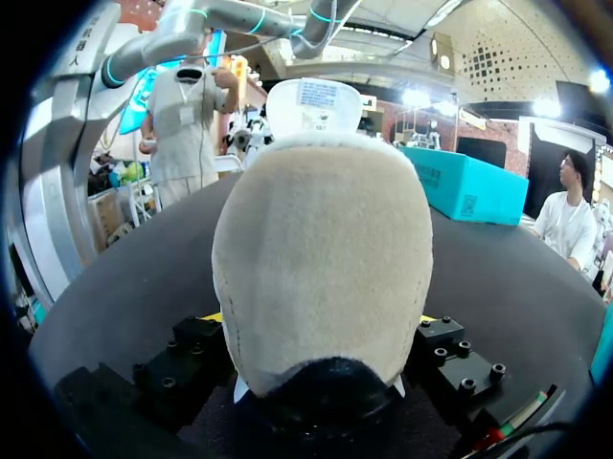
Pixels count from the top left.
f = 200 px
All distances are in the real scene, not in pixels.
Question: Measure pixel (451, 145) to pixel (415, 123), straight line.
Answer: 134.9 cm

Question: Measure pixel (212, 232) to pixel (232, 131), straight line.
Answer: 436.9 cm

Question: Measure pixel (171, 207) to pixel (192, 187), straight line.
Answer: 51.1 cm

